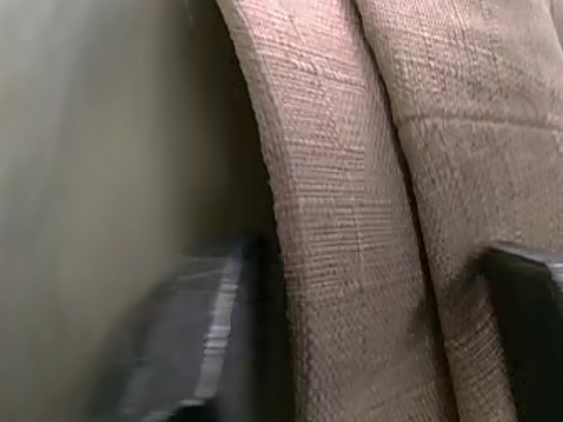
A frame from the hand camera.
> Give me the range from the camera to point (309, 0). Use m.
Point (309, 0) lies at roughly 0.115 m from the camera.
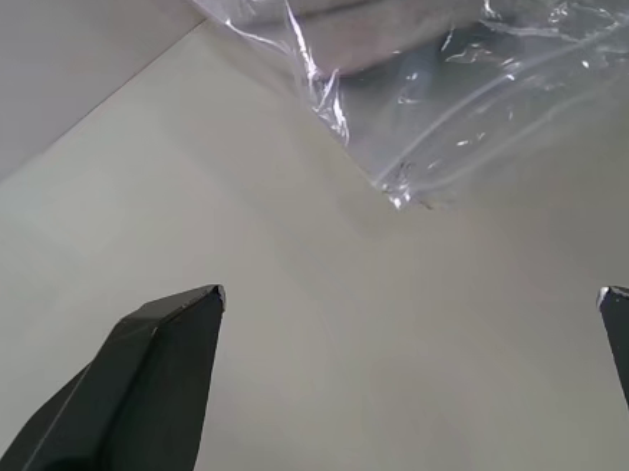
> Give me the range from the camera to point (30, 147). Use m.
Point (30, 147) lies at roughly 0.253 m from the camera.
